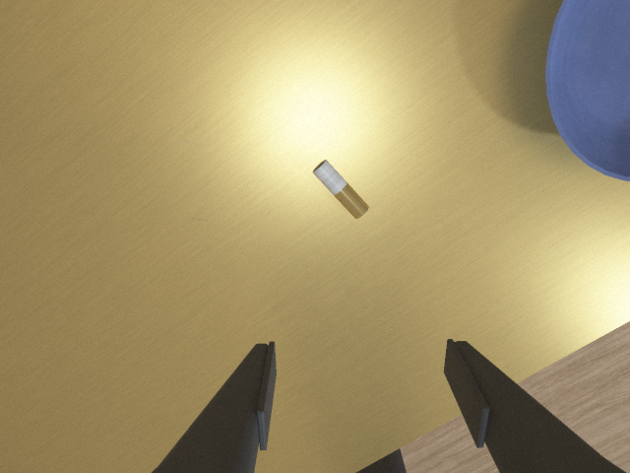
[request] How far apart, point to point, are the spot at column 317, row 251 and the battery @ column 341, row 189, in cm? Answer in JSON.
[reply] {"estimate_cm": 5.9}
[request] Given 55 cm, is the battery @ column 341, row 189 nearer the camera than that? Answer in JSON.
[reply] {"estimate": true}
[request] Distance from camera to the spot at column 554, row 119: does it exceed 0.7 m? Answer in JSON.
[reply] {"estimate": false}
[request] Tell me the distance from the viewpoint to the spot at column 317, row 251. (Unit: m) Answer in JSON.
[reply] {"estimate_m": 0.340}
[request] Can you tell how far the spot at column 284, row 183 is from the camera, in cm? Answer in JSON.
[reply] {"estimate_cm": 32.1}
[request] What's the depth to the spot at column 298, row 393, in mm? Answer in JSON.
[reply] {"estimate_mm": 387}
